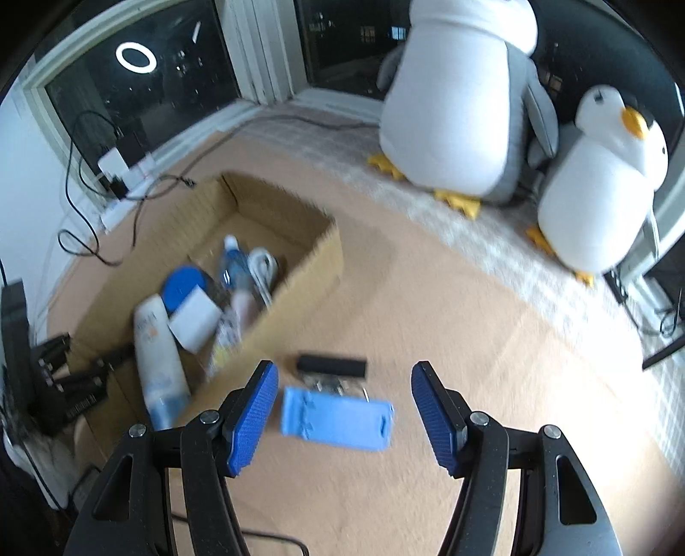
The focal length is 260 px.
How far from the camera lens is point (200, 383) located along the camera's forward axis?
0.193 meters

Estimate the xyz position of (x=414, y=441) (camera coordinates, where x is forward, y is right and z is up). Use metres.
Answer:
(0.168, 0.052, -0.104)

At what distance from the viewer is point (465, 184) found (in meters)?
0.237

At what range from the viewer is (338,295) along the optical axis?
0.226 m

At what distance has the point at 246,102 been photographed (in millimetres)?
443

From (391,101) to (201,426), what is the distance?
320 mm

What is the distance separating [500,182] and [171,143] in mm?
571

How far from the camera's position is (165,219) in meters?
0.213

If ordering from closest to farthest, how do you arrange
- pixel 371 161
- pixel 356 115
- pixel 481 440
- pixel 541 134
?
pixel 481 440 < pixel 541 134 < pixel 371 161 < pixel 356 115

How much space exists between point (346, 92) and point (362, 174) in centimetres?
26.1

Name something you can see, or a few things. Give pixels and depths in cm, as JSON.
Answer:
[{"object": "box", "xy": [300, 300], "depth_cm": 18.4}, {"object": "black cylinder", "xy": [332, 366], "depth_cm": 18.6}, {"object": "blue phone stand", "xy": [338, 417], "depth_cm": 17.3}]

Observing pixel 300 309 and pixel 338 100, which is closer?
pixel 300 309

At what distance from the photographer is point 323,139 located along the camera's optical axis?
0.354m

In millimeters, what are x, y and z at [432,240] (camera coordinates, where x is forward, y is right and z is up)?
(248, 87, 56)

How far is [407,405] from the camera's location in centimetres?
18.1

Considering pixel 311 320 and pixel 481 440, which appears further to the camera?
pixel 311 320

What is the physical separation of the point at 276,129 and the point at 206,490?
49.6 centimetres

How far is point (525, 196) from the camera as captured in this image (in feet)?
0.901
